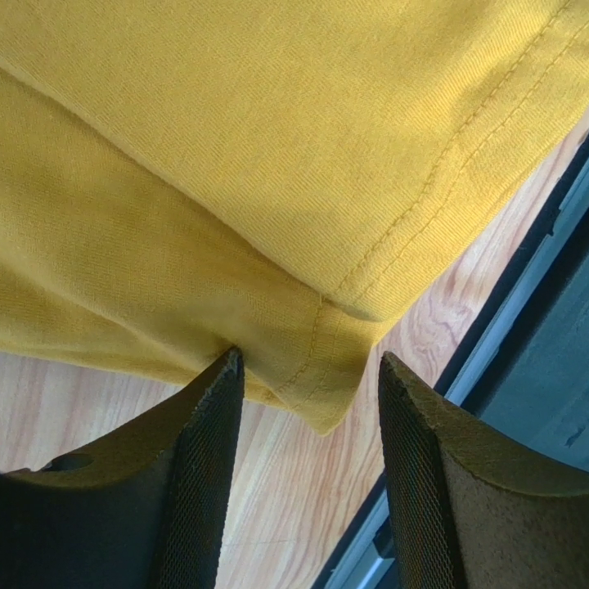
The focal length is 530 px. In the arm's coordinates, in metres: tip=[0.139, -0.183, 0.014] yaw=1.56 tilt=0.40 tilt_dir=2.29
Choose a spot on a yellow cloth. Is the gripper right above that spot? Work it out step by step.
Yellow cloth: pixel (132, 185)
Where the gripper would land: (309, 367)
Offset right in the image ≈ -0.038 m
Offset up in the image ≈ 0.056 m
Image right, in the arm's axes = (cos(yaw), sin(yaw)) = (cos(1.56), sin(1.56)) = (0.011, 1.000)
Image up, in the arm's axes = (-sin(yaw), cos(yaw)) = (-1.000, 0.011)
Move = offset right × image right + offset up × image up = -0.038 × (0.011, 1.000) + 0.056 × (-1.000, 0.011) = (-0.056, -0.037) m
Goal = tip + move = (0.139, -0.183) + (-0.056, -0.037) = (0.083, -0.220) m
Distance to move = √((-0.056)² + (-0.037)²) = 0.067 m
Lined up (within 0.02 m)? 0.067 ≥ 0.02, so no
